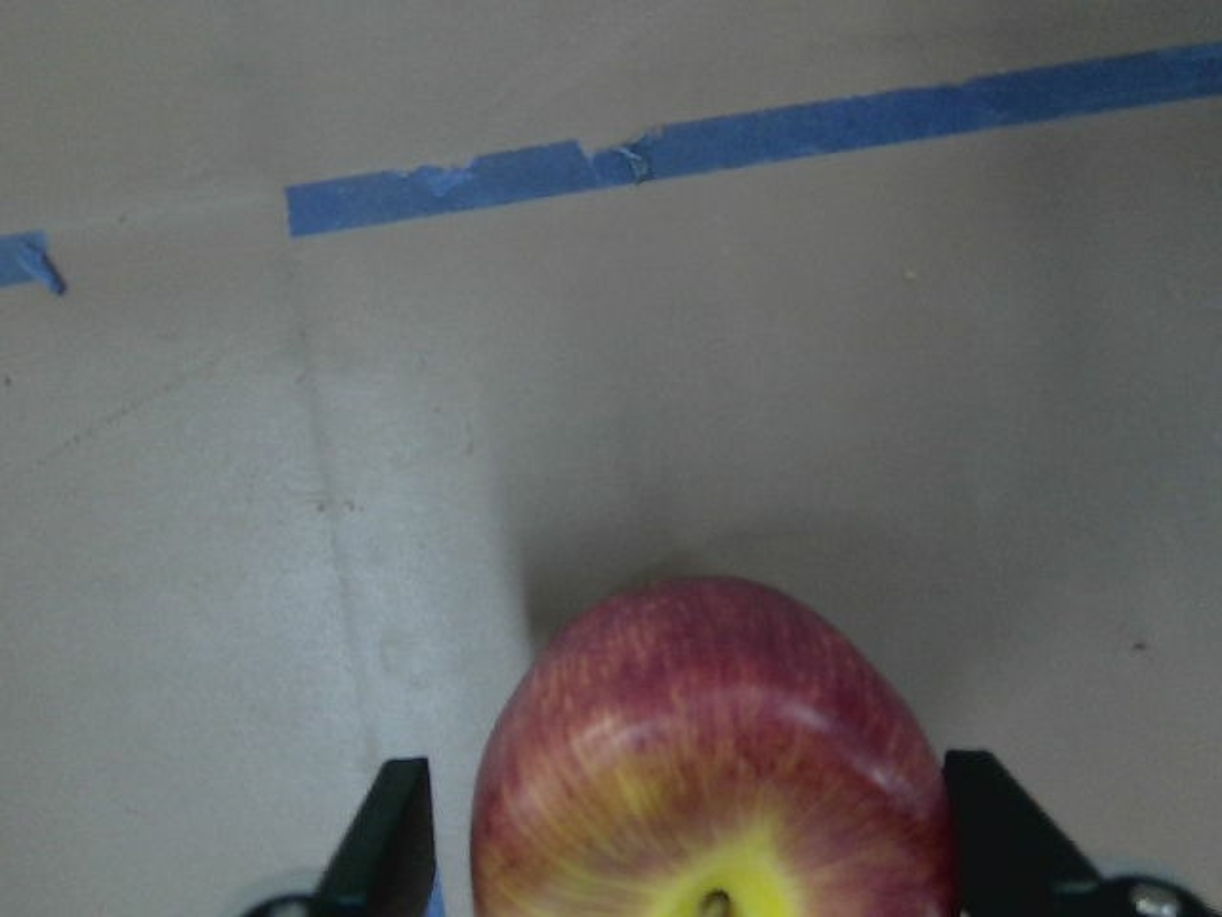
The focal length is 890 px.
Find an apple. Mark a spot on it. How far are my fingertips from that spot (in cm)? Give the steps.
Where the fingertips would meet: at (680, 778), depth ~ 16.0 cm
Apple: at (701, 755), depth ~ 12.3 cm
Ahead = object depth - fingertip depth = 12.3 - 16.0 = -3.7 cm
Right of the fingertips ~ 0.0 cm
Down from the fingertips ~ -1.6 cm
Distance = sqrt(ahead**2 + right**2 + down**2) = sqrt((-3.7)**2 + 0.0**2 + (-1.6)**2) = 4.0 cm
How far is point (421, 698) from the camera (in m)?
0.187
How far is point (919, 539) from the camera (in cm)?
17.8
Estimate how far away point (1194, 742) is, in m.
0.180
